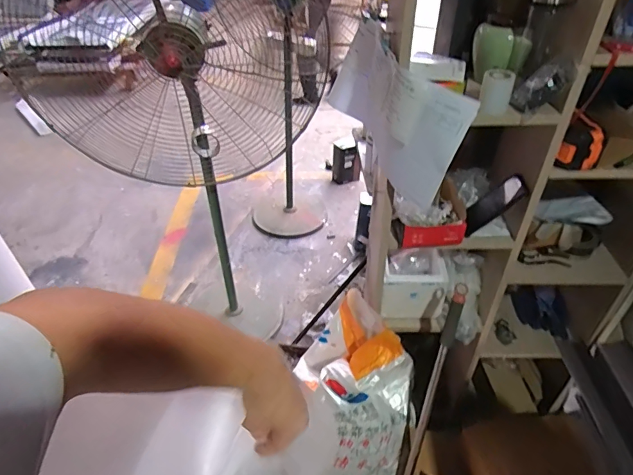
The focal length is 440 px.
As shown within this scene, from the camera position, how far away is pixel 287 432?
533mm

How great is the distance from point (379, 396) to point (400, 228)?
0.504 metres

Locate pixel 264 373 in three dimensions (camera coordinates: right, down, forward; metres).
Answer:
(-0.053, 0.140, 0.450)

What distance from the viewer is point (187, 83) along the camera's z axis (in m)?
1.166

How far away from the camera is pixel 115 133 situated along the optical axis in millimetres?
1217

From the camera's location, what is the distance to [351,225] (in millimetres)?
2424

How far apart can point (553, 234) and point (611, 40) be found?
42.3 centimetres

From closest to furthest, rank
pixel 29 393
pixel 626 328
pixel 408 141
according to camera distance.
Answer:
pixel 29 393 → pixel 408 141 → pixel 626 328

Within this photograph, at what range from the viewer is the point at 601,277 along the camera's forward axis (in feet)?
3.563

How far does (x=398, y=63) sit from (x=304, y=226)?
69.90 inches

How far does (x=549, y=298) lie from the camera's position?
1361 millimetres

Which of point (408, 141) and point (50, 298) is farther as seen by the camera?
point (408, 141)

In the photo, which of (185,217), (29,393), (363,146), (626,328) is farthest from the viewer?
(185,217)

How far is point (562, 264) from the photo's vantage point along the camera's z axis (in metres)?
1.082

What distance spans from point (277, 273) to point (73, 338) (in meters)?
1.918

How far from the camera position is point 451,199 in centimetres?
103.7

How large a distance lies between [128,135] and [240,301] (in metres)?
0.957

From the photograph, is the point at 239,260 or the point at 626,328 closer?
the point at 626,328

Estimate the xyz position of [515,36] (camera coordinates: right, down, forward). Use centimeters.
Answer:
(37.3, -37.6, 82.2)

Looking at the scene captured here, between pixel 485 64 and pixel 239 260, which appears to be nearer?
pixel 485 64

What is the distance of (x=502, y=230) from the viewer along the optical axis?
992mm

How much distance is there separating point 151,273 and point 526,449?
2.024m

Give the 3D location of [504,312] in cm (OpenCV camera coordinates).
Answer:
(57.8, 23.2, 134.8)
